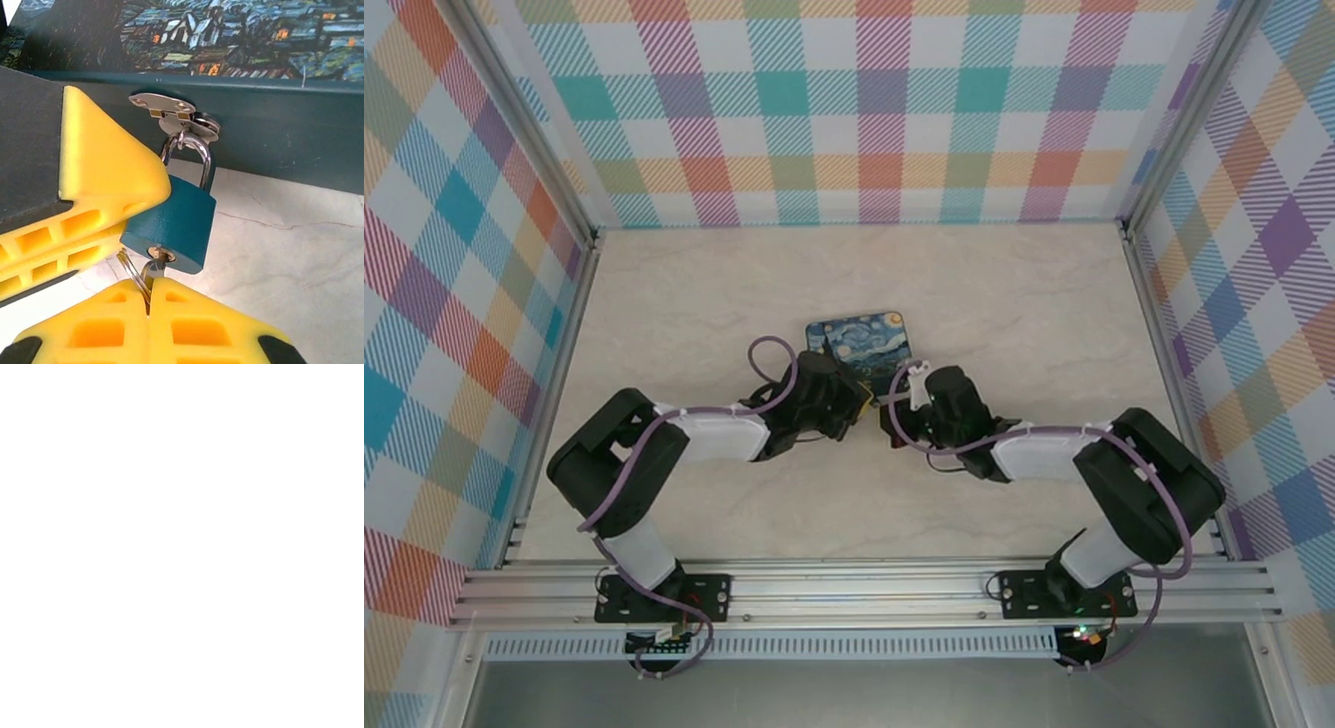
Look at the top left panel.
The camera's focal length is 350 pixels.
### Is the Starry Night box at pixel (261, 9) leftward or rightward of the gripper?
Right

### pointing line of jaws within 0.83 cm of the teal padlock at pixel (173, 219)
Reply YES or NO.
NO

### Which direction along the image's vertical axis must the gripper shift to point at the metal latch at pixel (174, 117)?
Up

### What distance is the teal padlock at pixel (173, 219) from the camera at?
9.7 cm

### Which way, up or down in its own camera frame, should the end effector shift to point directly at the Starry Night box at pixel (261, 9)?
Up

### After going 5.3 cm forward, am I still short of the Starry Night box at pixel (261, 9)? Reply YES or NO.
NO

